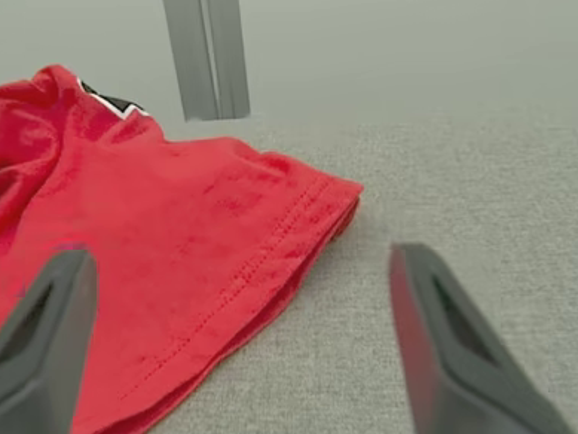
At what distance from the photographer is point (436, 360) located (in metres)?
0.087

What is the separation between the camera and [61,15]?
0.748m

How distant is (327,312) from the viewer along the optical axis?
29.1cm

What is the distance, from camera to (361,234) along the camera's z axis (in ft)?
1.100

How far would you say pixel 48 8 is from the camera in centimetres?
74.5

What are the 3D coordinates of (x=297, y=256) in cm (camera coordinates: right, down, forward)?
(0.3, 1.5, 28.9)

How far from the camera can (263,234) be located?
296 mm

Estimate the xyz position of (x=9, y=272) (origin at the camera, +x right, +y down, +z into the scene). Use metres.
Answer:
(-0.112, 0.022, 0.284)

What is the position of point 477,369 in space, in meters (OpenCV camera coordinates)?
(0.021, 0.017, 0.085)

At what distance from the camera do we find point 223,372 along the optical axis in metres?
0.266

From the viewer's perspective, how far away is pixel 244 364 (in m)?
0.269

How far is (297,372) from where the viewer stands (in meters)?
0.265

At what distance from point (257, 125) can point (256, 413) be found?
0.257m

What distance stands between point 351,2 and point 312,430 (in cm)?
56.8
